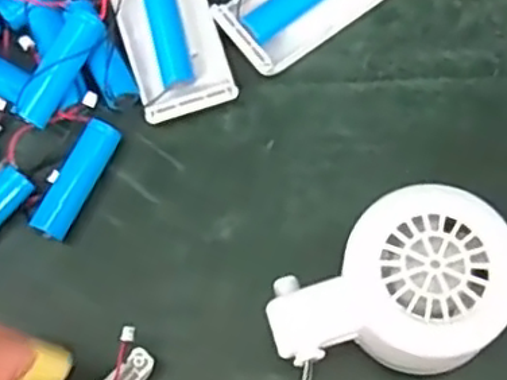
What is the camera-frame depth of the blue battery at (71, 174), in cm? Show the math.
Opposite edges: (108, 124), (43, 235)
Physical size across the view ≈ 5.2 cm
Size in pixels = sqrt((108 - 43)^2 + (235 - 124)^2) = 129 px
Focal length ≈ 780 px
Distance = focal length * physical size / size in pixels = 780 * 5.2 / 129 = 31.4 cm
